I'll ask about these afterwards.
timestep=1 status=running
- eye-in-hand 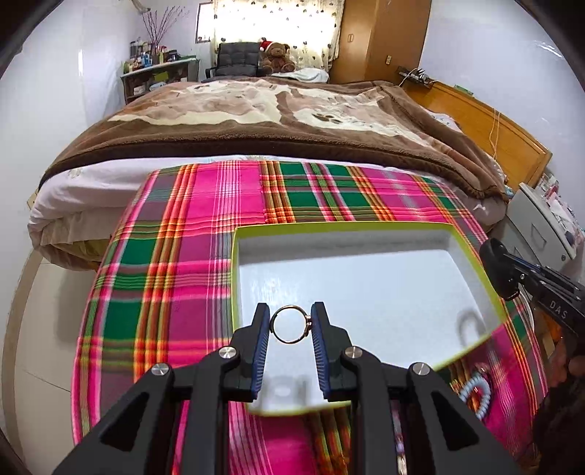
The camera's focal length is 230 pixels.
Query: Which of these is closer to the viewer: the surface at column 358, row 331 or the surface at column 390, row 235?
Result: the surface at column 358, row 331
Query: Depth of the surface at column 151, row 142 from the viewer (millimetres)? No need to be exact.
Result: 386 millimetres
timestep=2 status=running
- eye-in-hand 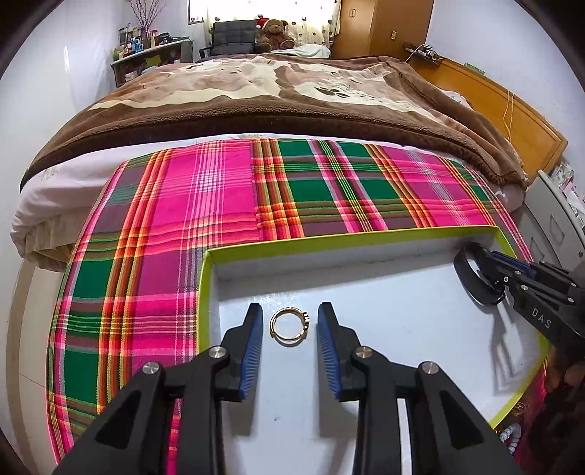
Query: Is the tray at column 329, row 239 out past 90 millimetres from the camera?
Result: yes
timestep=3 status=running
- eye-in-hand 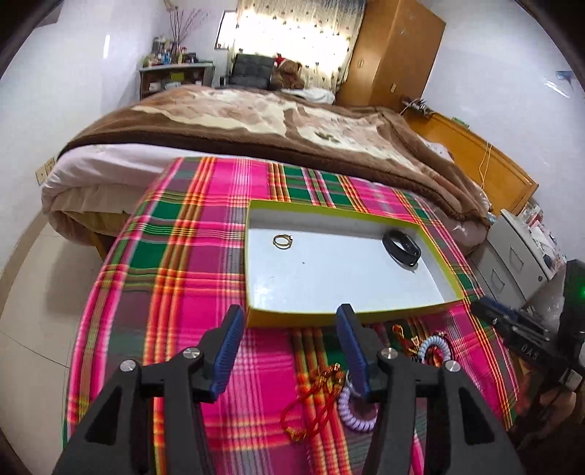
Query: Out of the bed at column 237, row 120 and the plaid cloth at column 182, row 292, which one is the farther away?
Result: the bed
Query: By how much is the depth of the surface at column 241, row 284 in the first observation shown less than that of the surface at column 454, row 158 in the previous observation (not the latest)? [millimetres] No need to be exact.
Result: 210 millimetres
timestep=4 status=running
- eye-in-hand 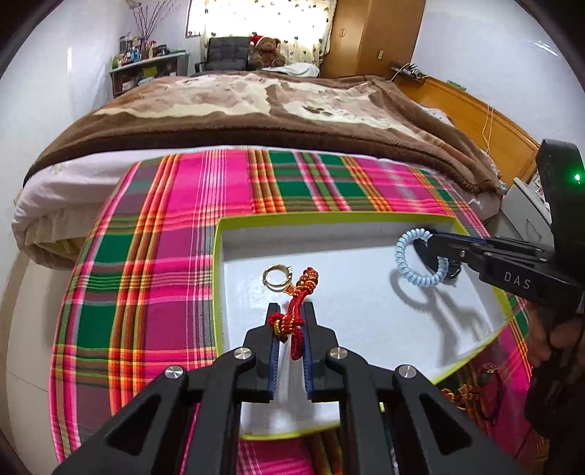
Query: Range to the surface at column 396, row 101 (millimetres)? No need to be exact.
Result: 1065 millimetres
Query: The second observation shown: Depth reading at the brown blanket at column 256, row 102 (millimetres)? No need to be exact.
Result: 339 millimetres
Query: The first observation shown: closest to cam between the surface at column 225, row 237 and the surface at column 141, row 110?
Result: the surface at column 225, row 237
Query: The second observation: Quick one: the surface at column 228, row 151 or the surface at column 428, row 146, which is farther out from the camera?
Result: the surface at column 428, row 146
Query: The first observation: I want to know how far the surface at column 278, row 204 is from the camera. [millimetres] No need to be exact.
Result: 269 millimetres
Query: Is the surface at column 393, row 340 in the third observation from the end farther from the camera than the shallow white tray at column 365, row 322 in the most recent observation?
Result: no
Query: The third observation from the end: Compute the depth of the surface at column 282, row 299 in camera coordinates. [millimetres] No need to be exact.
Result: 137 millimetres
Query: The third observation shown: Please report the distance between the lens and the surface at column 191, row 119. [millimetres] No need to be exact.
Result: 628 millimetres
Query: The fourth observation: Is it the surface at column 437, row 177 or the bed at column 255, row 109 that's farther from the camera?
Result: the bed at column 255, row 109
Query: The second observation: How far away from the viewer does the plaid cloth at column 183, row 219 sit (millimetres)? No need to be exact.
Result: 170 millimetres
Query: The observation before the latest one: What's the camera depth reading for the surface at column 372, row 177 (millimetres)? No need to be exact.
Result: 573 millimetres
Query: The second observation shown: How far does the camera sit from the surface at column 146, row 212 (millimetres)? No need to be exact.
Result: 170 millimetres
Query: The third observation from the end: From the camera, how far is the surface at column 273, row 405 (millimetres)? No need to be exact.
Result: 100 millimetres
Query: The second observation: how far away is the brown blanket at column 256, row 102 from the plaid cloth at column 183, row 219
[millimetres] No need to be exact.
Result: 297 millimetres
